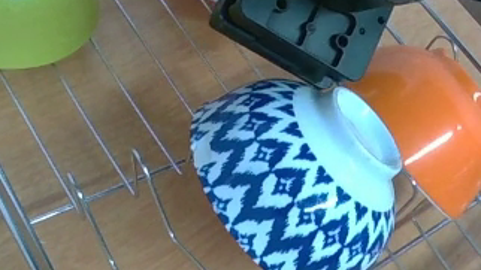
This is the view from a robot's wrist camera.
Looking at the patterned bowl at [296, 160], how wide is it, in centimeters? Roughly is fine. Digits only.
10
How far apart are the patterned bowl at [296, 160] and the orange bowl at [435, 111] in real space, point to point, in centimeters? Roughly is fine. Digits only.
11
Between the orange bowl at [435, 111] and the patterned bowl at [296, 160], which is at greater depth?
orange bowl
